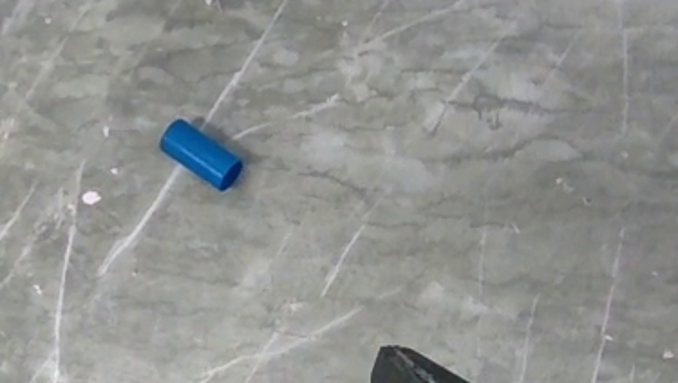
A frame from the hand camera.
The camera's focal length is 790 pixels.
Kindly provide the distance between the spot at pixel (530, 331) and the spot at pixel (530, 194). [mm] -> 48 millimetres.
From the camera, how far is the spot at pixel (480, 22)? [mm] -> 302 millimetres.
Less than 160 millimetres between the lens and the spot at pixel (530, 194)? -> No.
